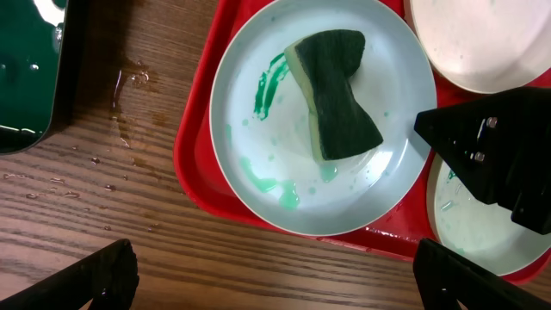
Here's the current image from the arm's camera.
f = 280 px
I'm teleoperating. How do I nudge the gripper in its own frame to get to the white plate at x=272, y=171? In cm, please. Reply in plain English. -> The TCP reaches the white plate at x=272, y=171 after a tool-frame translation of 0.2 centimetres left, 3.8 centimetres down and 12.5 centimetres forward.
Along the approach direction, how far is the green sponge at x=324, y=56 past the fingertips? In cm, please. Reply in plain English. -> The forward distance from the fingertips along the gripper's pointing direction to the green sponge at x=324, y=56 is 13.1 centimetres.
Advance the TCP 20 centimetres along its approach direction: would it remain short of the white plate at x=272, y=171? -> no
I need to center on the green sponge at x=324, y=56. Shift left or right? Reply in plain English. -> With the gripper as reference, the green sponge at x=324, y=56 sits to the right.
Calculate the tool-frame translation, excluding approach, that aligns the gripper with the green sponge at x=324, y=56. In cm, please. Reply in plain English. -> To line the gripper up with the green sponge at x=324, y=56 in its own frame, it should move 3.3 centimetres right and 4.9 centimetres up.
